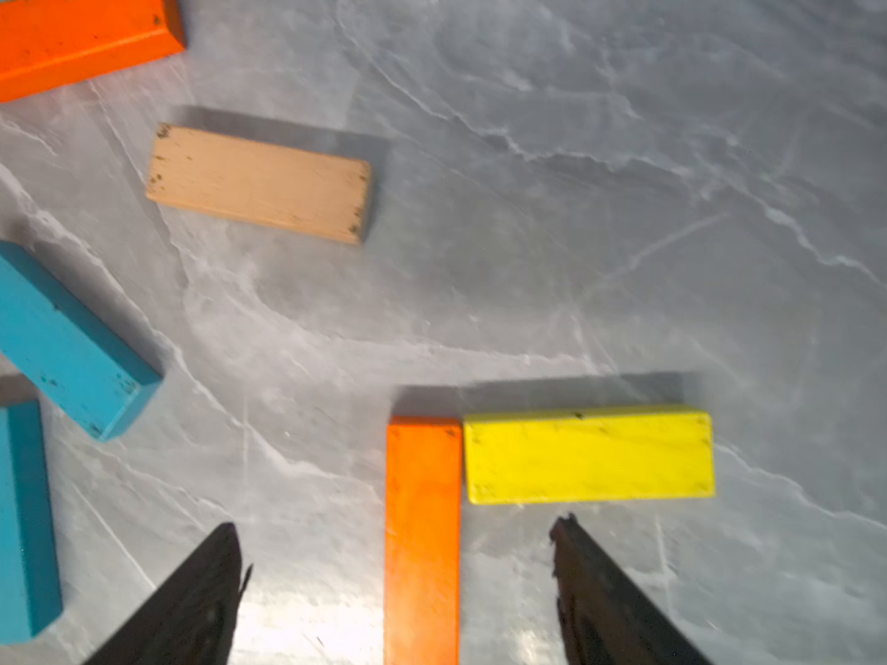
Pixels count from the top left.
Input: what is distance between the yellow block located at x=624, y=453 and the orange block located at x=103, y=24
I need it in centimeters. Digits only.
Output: 26.4
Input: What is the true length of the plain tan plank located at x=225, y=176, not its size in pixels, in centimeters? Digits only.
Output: 9.2
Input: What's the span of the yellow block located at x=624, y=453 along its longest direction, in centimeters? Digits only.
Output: 9.1
